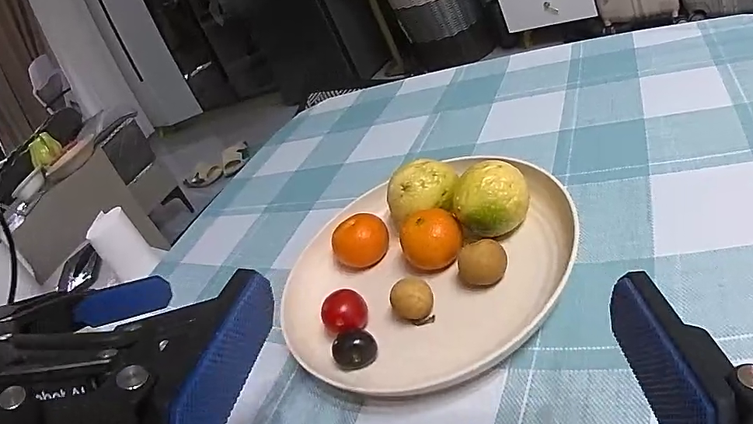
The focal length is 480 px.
To pan the camera from the paper roll at 115,239 toward the small brownish-yellow fruit at 482,260, which way should it not turn, right or left?
A: left
B: right
A

In a left-right mirrored copy of the photo, which side of the small brownish-yellow fruit at 482,260 is the paper roll at 115,239 on, right or left?
A: right
B: left
A

Would the lens need a longer focus distance for the small brownish-yellow fruit at 482,260 than for the paper roll at 115,239?
A: no
B: yes
A

With equal real widths, which would appear narrower in the image: the paper roll at 115,239 or the small brownish-yellow fruit at 482,260?
A: the paper roll
B: the small brownish-yellow fruit
A

